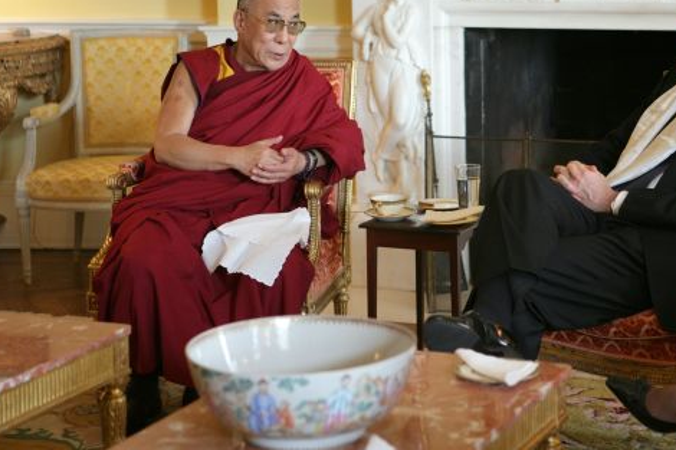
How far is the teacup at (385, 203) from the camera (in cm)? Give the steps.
Edges: (369, 203), (406, 203)
Physical size ≈ 11.8 cm
Apparent size = 406 - 369 = 37 px
Focal length ≈ 1330 px
Depth = focal length × physical size / apparent size = 1330 × 11.8 / 37 = 424.2 cm
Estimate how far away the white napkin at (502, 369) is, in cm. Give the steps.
Edges: (455, 354), (537, 368)
Physical size ≈ 15.9 cm
Apparent size = √((537 - 455)² + (368 - 354)²) = 83 px
Depth = focal length × physical size / apparent size = 1330 × 15.9 / 83 = 254.8 cm
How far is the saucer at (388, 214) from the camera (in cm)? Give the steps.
Edges: (366, 213), (415, 213)
Physical size ≈ 15.3 cm
Apparent size = 415 - 366 = 49 px
Depth = focal length × physical size / apparent size = 1330 × 15.3 / 49 = 415.3 cm
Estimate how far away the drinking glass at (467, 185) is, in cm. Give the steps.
Edges: (468, 163), (468, 207)
Physical size ≈ 14.0 cm
Apparent size = 207 - 163 = 44 px
Depth = focal length × physical size / apparent size = 1330 × 14.0 / 44 = 423.2 cm
